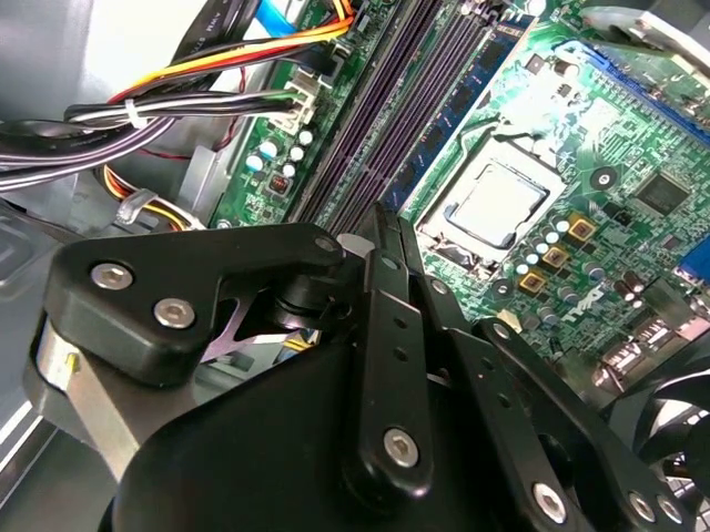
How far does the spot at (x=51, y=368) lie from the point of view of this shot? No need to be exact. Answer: Looks like 8 cm.
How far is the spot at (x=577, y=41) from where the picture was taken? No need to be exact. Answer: The camera is 17 cm from the spot at (x=577, y=41).
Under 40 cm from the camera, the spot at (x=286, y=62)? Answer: yes
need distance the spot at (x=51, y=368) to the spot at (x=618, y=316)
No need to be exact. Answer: Roughly 27 cm in a straight line.
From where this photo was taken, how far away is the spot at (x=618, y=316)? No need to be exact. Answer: That's 25 cm.
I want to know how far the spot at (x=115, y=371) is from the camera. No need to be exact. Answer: The spot at (x=115, y=371) sits about 7 cm away.
